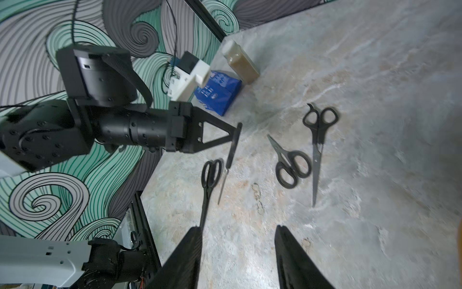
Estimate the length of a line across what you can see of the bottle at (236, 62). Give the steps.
Real size ≈ 4.4 cm
Opposite edges: (231, 67), (247, 55)
Size in pixels = sqrt((247 - 231)^2 + (67 - 55)^2) = 20 px
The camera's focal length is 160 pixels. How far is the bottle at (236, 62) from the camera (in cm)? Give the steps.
Depth = focal length * real size / size in pixels = 160 * 4.4 / 20 = 35.2 cm
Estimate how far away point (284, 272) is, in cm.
6.3
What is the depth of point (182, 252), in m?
0.073
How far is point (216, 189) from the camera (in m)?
0.367
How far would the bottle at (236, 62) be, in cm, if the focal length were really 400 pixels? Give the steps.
Depth = focal length * real size / size in pixels = 400 * 4.4 / 20 = 88.0 cm
